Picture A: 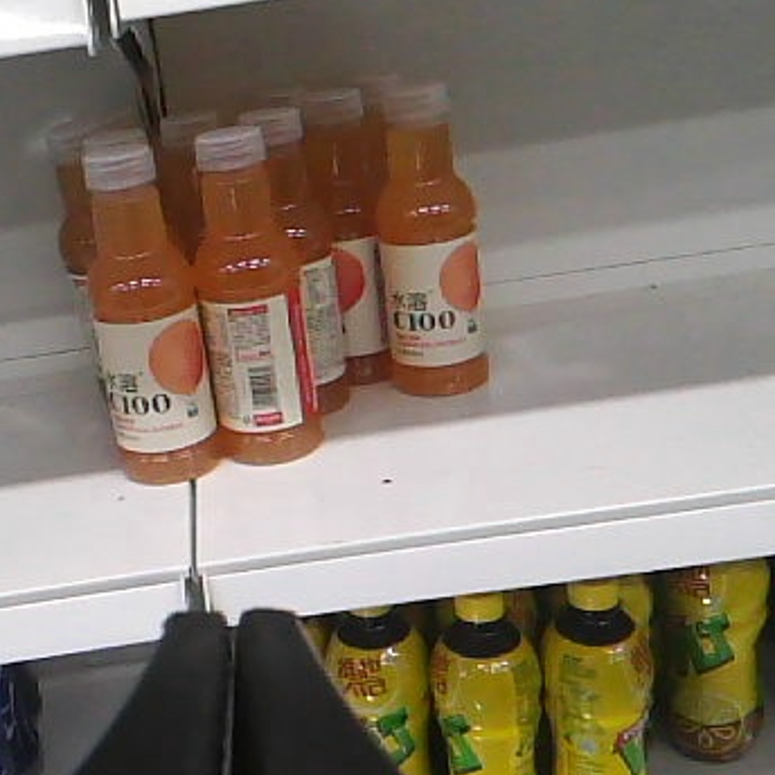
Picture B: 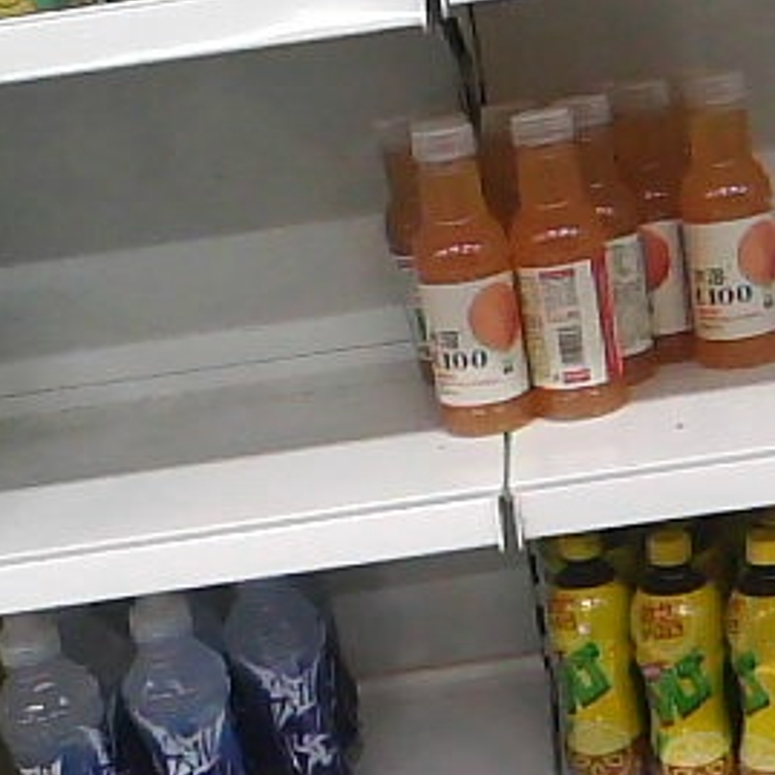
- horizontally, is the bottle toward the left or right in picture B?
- Right
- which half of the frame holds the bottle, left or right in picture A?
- Left
